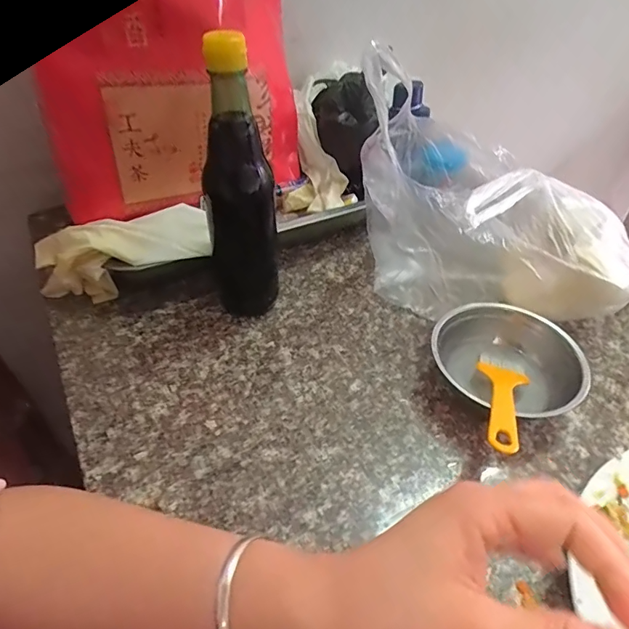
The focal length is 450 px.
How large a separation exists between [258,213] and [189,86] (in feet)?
0.563

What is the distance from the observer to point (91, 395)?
0.383 metres

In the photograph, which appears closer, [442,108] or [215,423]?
[215,423]

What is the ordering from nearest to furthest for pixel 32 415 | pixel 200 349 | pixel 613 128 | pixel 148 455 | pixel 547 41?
pixel 148 455 → pixel 200 349 → pixel 32 415 → pixel 547 41 → pixel 613 128

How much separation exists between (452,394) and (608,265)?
19.0 cm

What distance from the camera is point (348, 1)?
1.966ft

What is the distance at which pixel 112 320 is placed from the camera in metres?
0.448

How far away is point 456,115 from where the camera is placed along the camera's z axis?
969 millimetres

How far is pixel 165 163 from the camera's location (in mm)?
466

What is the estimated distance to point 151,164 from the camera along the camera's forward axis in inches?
18.65

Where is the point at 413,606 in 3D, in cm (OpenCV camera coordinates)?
(3.5, 10.4, 16.2)

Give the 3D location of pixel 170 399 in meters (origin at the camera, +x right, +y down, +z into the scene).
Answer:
(-0.121, 0.072, 0.381)

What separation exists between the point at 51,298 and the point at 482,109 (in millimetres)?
932

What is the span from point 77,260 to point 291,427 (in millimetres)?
264

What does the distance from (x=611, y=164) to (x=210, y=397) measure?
137.1 cm

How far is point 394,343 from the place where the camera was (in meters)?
0.432

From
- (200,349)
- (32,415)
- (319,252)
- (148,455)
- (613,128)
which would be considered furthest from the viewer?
(613,128)

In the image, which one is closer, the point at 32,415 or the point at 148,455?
the point at 148,455

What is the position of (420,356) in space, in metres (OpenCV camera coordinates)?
(0.098, 0.039, 0.420)

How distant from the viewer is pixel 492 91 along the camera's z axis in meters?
0.964

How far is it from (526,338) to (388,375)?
0.122 metres

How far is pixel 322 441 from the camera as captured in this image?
354 millimetres
